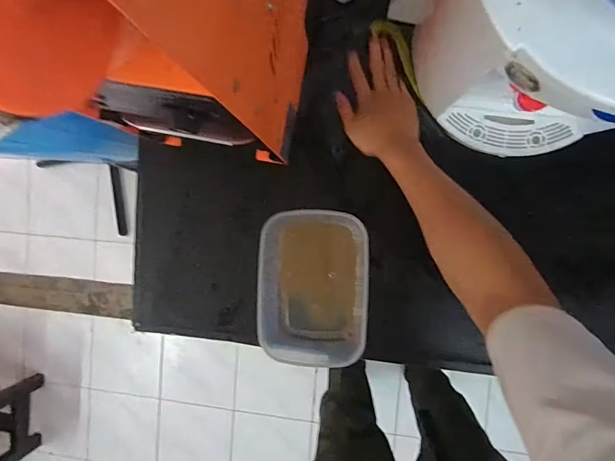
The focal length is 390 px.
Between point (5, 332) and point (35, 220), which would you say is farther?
point (5, 332)

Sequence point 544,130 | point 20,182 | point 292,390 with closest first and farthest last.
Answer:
point 544,130, point 292,390, point 20,182

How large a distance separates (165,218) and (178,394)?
1.159 m

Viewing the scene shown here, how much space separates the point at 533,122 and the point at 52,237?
1.743 metres

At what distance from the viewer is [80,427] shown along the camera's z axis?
1606 mm

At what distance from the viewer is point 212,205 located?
602 millimetres

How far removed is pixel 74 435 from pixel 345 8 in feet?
6.367

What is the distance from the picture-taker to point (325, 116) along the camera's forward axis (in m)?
0.595

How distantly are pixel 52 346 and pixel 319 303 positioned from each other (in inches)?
60.21

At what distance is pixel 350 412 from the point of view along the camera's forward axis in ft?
2.914

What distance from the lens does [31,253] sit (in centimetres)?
162.4

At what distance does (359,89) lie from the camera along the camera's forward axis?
57.7 cm

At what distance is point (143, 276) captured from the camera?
64.6 centimetres

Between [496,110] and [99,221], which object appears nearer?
[496,110]

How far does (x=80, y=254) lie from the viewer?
1594mm

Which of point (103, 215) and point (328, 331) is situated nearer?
point (328, 331)

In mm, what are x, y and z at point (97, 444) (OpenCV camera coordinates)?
(-845, 863, 1580)

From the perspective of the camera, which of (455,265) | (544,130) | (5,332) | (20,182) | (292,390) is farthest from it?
(5,332)

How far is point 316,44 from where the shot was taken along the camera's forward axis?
1.900ft

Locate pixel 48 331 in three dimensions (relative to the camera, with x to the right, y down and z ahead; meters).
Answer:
(-1.061, 0.416, 1.610)

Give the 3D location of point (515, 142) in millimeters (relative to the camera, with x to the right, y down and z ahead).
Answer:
(295, -125, 556)

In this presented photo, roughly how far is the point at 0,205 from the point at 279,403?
1374 mm

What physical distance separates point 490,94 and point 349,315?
37.5cm
